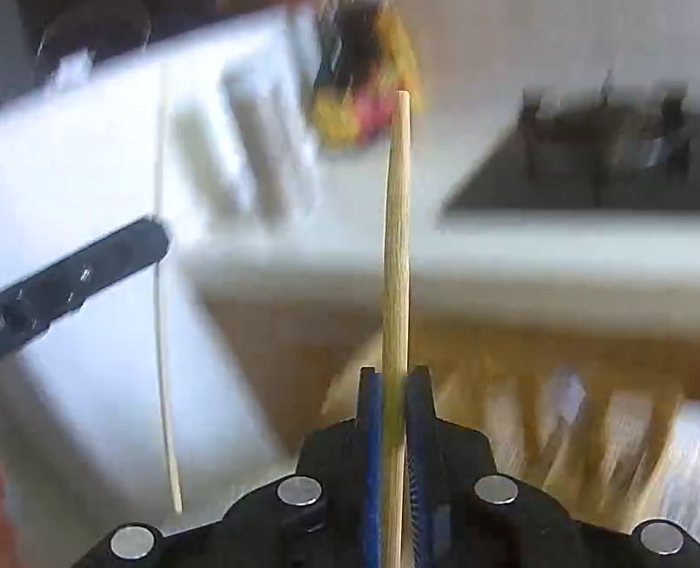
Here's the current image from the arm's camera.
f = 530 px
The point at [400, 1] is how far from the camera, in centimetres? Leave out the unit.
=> 92.8
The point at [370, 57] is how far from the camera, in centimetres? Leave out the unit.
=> 86.2
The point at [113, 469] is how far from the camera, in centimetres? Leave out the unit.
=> 61.1
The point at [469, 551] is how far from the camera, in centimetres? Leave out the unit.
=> 7.3
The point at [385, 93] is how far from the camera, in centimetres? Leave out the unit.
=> 88.2
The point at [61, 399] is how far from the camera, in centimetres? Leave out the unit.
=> 55.5
